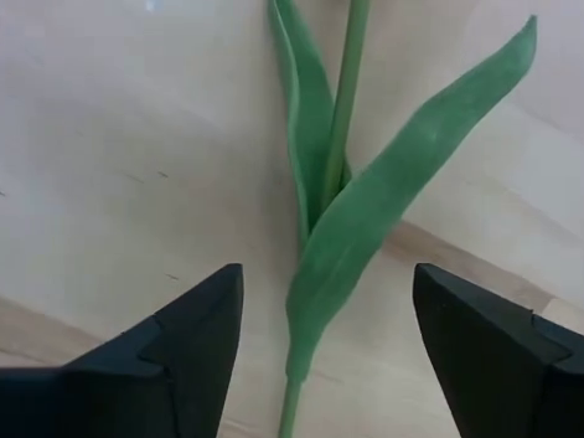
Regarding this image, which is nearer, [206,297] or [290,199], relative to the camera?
[206,297]

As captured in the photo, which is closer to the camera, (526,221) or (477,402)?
(477,402)

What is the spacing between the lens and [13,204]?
121 mm

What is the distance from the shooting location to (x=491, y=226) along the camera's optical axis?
0.419 ft

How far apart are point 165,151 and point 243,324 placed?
2.34 inches

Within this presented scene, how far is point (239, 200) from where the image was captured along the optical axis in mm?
123

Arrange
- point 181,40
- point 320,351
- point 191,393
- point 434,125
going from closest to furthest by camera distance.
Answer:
point 191,393 → point 434,125 → point 181,40 → point 320,351

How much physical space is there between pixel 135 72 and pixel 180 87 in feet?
0.043

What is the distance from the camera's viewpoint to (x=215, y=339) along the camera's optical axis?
0.262 feet

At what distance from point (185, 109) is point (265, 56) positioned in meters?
0.028

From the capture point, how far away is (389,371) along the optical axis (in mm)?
137

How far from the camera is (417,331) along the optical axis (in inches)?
5.30

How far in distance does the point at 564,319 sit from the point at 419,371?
5.3 centimetres

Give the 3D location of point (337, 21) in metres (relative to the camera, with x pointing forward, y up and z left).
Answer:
(0.113, 0.056, -0.013)

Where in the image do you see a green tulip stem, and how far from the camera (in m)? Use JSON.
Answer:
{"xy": [341, 133], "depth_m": 0.113}

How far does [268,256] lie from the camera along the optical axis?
12.7 cm

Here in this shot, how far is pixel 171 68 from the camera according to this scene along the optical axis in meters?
0.114

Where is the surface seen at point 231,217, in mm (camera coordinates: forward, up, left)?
(124, 0, 19)
